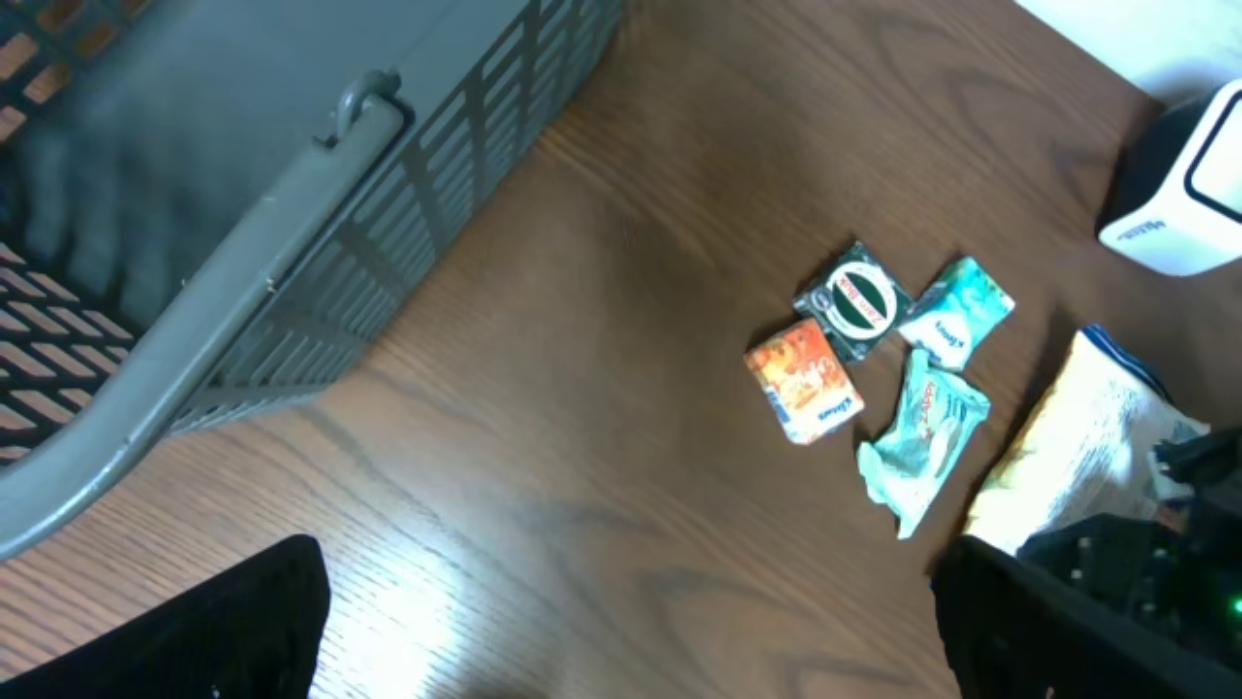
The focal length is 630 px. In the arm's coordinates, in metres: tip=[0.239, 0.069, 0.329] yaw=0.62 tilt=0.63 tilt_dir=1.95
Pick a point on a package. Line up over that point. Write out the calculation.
Package: pixel (907, 463)
Spot straight below the gripper: (537, 472)
Offset right in the image ≈ 0.256 m
Offset up in the image ≈ 0.009 m
Image right, in the arm's axes = (cos(yaw), sin(yaw)) = (cos(0.62), sin(0.62)) = (0.814, 0.581)
Image up, in the arm's axes = (-sin(yaw), cos(yaw)) = (-0.581, 0.814)
Move = offset right · image right + offset up · image up = 0.256 · (0.814, 0.581) + 0.009 · (-0.581, 0.814) = (0.203, 0.156) m
Target = tip + move = (0.239, 0.069) + (0.203, 0.156) = (0.442, 0.225) m
Distance to move = √(0.203² + 0.156²) = 0.256 m
Lined up before moving (within 0.02 m)? 0.256 ≥ 0.02, so no
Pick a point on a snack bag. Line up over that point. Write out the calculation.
Snack bag: pixel (963, 307)
Spot straight below the gripper: (537, 472)
Offset right in the image ≈ 0.298 m
Offset up in the image ≈ 0.120 m
Image right, in the arm's axes = (cos(yaw), sin(yaw)) = (cos(0.62), sin(0.62)) = (0.814, 0.581)
Image up, in the arm's axes = (-sin(yaw), cos(yaw)) = (-0.581, 0.814)
Move = offset right · image right + offset up · image up = 0.298 · (0.814, 0.581) + 0.120 · (-0.581, 0.814) = (0.173, 0.271) m
Target = tip + move = (0.239, 0.069) + (0.173, 0.271) = (0.412, 0.340) m
Distance to move = √(0.173² + 0.271²) = 0.322 m
Lined up before moving (within 0.02 m)? 0.322 ≥ 0.02, so no
